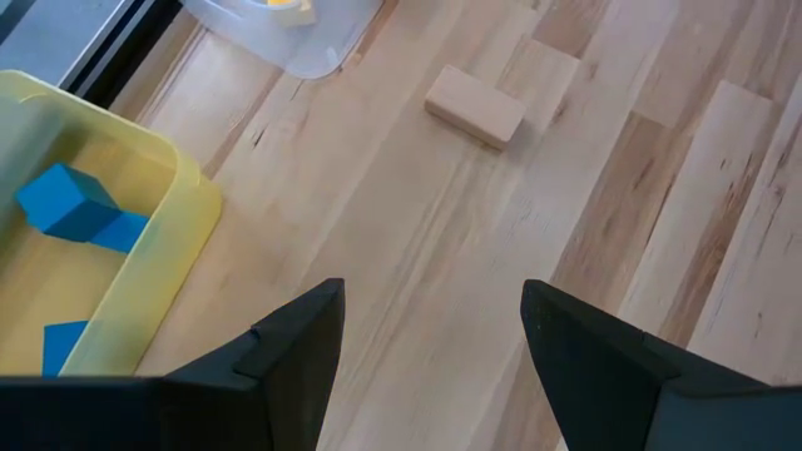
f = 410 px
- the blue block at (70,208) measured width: 1.6 in
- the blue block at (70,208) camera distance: 8.6 in
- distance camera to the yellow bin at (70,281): 10.1 in
